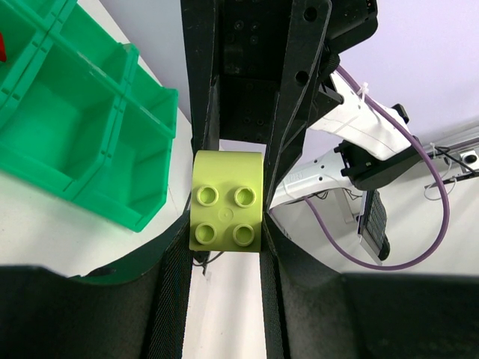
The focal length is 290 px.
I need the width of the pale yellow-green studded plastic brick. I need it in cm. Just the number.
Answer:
3.1
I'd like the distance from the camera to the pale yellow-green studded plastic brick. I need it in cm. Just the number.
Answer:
12.6
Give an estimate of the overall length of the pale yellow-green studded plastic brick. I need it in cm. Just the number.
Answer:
4.4
